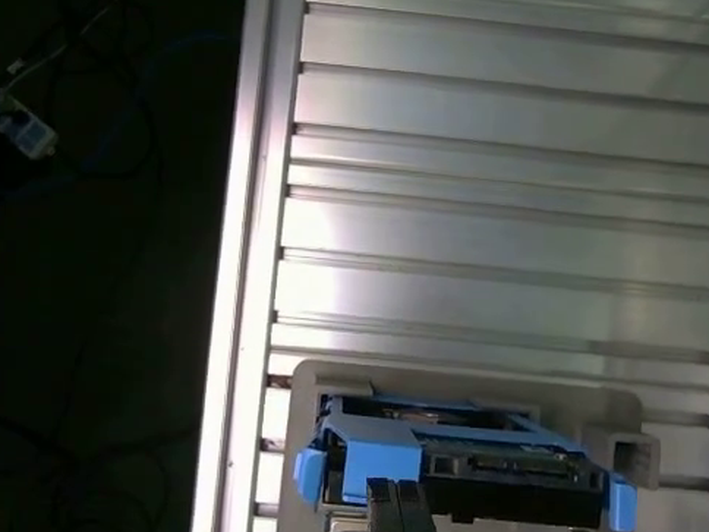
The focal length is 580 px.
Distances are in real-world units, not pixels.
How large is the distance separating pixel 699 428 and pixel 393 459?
0.263m

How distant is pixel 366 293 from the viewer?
36.3cm

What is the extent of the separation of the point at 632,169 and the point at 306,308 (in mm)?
227

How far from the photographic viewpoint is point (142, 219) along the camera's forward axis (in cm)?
119.5

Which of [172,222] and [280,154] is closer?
[280,154]

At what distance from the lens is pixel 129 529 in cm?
116.0

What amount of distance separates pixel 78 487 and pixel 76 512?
0.168ft

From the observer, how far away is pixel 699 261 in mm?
369

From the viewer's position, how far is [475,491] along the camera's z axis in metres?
0.203

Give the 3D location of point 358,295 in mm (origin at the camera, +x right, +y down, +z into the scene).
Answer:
(2, 18, 363)

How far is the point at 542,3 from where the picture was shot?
379mm

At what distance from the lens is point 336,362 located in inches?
14.07

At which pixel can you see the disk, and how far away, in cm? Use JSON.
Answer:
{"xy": [490, 462], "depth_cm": 20.6}

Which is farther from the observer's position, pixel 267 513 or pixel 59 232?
pixel 59 232

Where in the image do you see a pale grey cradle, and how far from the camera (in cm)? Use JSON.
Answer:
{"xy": [457, 380], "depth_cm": 35.7}

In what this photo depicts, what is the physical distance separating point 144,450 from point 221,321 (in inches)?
37.08

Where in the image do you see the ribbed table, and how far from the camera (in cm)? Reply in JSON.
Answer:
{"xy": [517, 145], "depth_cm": 37.2}

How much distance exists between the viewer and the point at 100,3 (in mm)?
1223

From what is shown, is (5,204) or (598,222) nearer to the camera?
(598,222)

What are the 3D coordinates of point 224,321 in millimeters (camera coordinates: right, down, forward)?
(-81, 35, 360)
